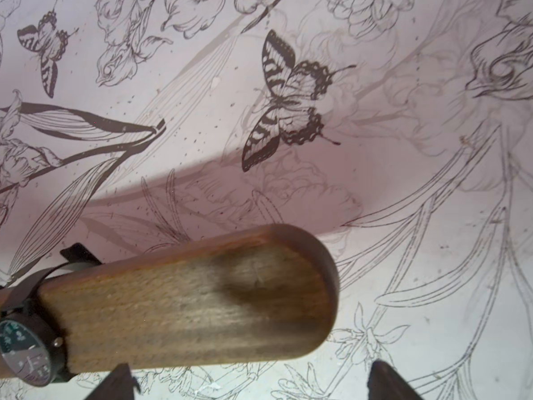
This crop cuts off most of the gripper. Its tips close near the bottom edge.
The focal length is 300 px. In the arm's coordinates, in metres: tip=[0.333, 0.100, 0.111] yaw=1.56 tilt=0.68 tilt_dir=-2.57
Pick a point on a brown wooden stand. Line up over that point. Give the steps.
Brown wooden stand: at (235, 298)
Where the gripper would land: (272, 360)
Offset right in the image: about -0.014 m
Offset up in the image: about 0.021 m
Image right, in the arm's axes = (cos(yaw), sin(yaw)) = (cos(1.56), sin(1.56)) = (0.011, 1.000)
Image up, in the arm's axes = (-sin(yaw), cos(yaw)) = (-1.000, 0.011)
Move = offset right * image right + offset up * image up = -0.014 * (0.011, 1.000) + 0.021 * (-1.000, 0.011) = (-0.021, -0.014) m
New position = tip + move = (0.333, 0.100) + (-0.021, -0.014) = (0.312, 0.086) m
Length of the move = sqrt((-0.021)^2 + (-0.014)^2) = 0.025 m
Lined up already (within 0.02 m)? 0.025 >= 0.02, so no
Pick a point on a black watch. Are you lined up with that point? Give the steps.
Black watch: at (30, 341)
Where the gripper would land: (272, 360)
Offset right in the image: about -0.123 m
Offset up in the image: about -0.006 m (measured in the arm's xy plane; from this camera angle, the point appears above the landing spot)
Image right, in the arm's axes = (cos(yaw), sin(yaw)) = (cos(1.56), sin(1.56)) = (0.011, 1.000)
Image up, in the arm's axes = (-sin(yaw), cos(yaw)) = (-1.000, 0.011)
Move = offset right * image right + offset up * image up = -0.123 * (0.011, 1.000) + (-0.006) * (-1.000, 0.011) = (0.005, -0.123) m
New position = tip + move = (0.333, 0.100) + (0.005, -0.123) = (0.338, -0.023) m
Length of the move = sqrt(0.005^2 + (-0.123)^2) = 0.123 m
Lined up (within 0.02 m)? 0.123 >= 0.02, so no
